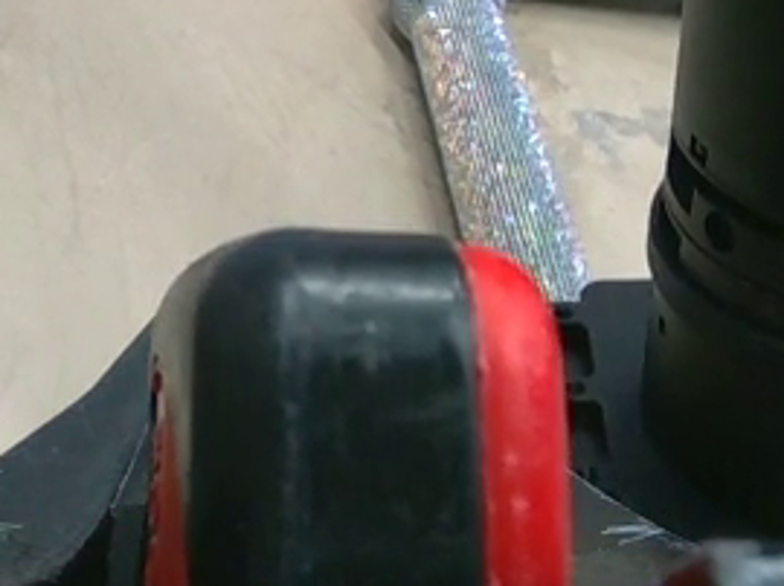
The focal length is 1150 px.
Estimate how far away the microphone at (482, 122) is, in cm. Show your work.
True size ~ 3.9 cm
Edge pixels: (433, 137), (534, 108)
Size in pixels = sqrt((534 - 433)**2 + (137 - 108)**2) = 105 px
Distance = focal length * true size / size in pixels = 1150 * 3.9 / 105 = 42.7 cm
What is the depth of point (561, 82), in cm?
51.3
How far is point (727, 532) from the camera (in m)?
0.18
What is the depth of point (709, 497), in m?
0.18
